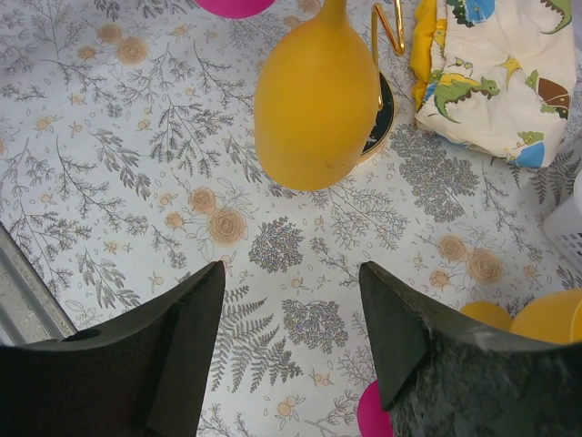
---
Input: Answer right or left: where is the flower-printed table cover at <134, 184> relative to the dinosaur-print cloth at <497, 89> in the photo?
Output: left
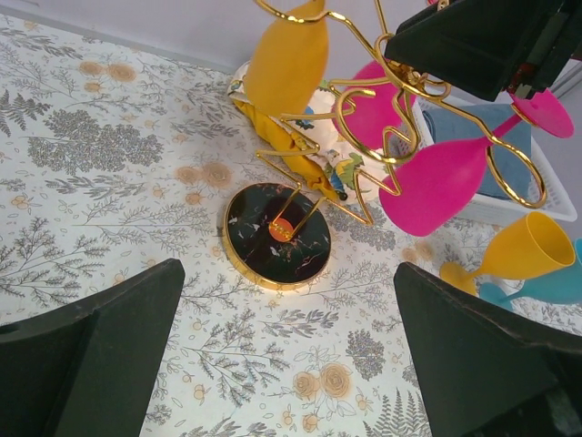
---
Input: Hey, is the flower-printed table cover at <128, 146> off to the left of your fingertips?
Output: Yes.
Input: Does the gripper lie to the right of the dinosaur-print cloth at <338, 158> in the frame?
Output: No.
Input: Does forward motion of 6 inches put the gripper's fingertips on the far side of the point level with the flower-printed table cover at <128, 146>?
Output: No.
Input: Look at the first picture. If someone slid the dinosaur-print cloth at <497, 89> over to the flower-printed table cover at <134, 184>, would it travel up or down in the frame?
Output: down
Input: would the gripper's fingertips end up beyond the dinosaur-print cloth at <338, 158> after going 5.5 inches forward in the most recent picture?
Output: No.
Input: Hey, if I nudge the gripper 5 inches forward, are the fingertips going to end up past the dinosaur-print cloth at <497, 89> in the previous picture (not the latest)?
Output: No.
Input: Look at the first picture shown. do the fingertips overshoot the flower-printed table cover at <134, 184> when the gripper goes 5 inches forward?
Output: No.
